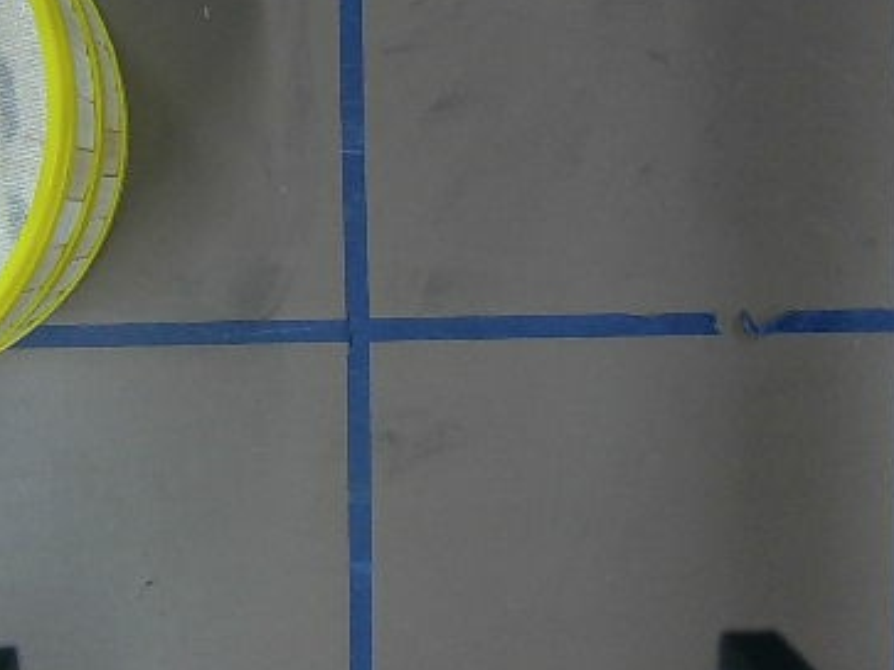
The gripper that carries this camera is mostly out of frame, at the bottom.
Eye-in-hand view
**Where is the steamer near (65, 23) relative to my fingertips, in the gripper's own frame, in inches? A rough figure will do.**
left 3, then up 4, then forward 9

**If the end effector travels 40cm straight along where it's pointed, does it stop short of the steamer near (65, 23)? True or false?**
false

